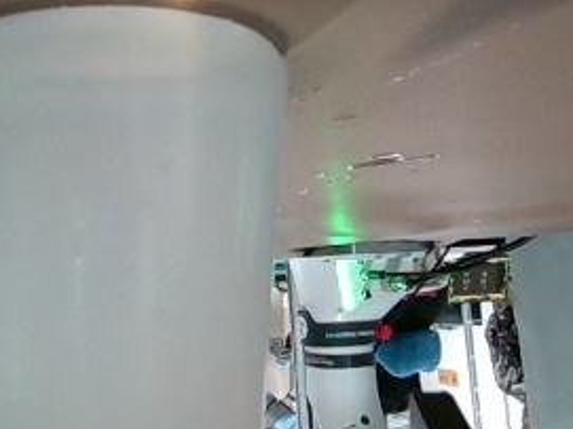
Is the bottle at pixel (104, 271) more remote from the camera than pixel (320, 110)?
Options: Yes | No
Answer: No
what's the real distance the bottle at pixel (104, 271) to pixel (51, 318)
I need it in cm.
Answer: 1.1 cm
depth from camera for pixel (51, 318)
Options: 8.1 cm | 12.9 cm | 5.1 cm | 3.2 cm
Answer: 12.9 cm
What's the z-distance of pixel (185, 91) from the camera?
Options: 13.3 cm | 6.3 cm
Answer: 13.3 cm
Give an estimate of the distance between pixel (185, 91) and pixel (104, 368).
Options: 6.9 cm | 4.6 cm
Answer: 4.6 cm
From the camera, how far is pixel (102, 341)?
Options: 25.9 cm | 13.0 cm | 6.5 cm
Answer: 13.0 cm
Say which is nearer to the lens: pixel (104, 368) or pixel (265, 277).
Options: pixel (265, 277) | pixel (104, 368)
Answer: pixel (104, 368)
If you measured straight from pixel (320, 110) to pixel (265, 277) with a ruler, what would you get?
Options: 18.1 cm | 8.5 cm | 5.8 cm | 12.4 cm
Answer: 8.5 cm
